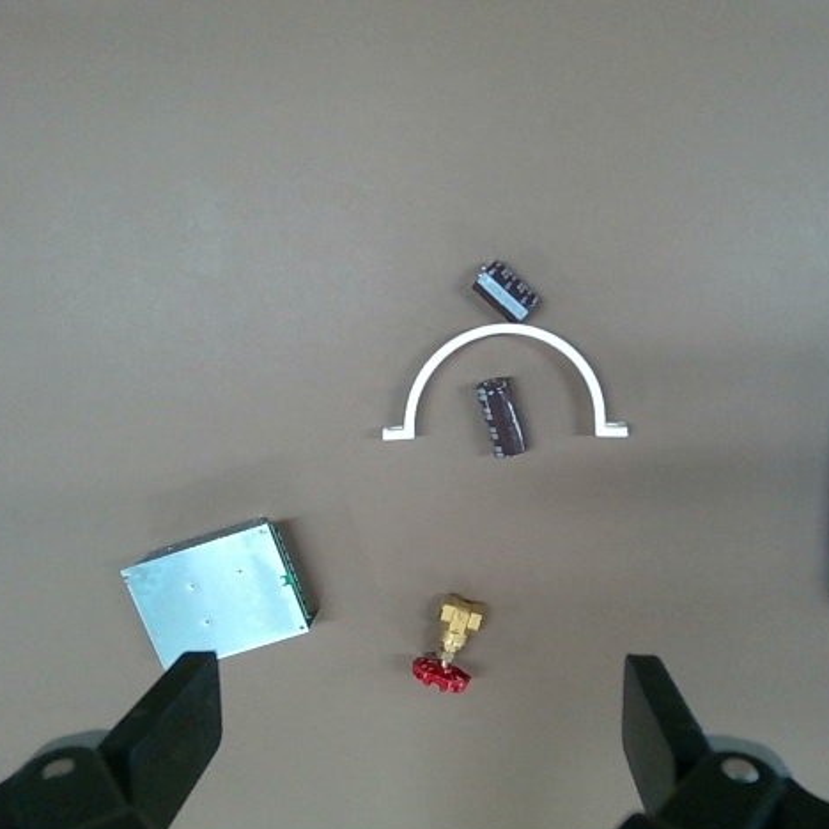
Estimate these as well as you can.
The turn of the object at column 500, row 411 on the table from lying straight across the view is 74 deg.
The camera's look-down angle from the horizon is 81 deg.
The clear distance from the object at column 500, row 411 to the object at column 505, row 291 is 4.7 centimeters.
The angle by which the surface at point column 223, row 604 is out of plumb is 89 deg.
